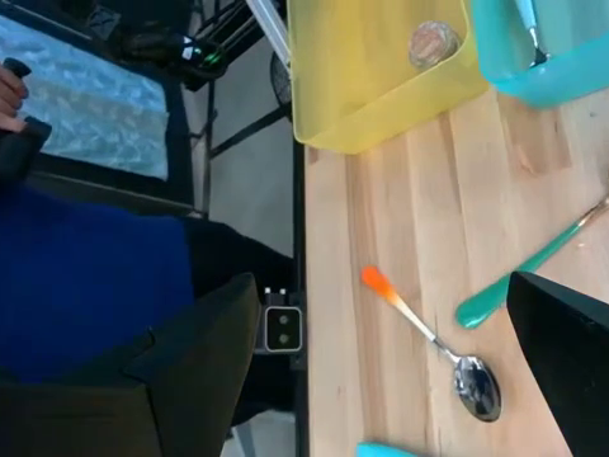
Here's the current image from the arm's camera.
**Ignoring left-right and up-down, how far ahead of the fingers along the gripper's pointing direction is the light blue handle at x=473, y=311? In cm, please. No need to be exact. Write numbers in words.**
Eighteen centimetres

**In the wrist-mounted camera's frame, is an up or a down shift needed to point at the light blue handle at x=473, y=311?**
Down

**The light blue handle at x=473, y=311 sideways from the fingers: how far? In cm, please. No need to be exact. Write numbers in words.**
Right by eight centimetres

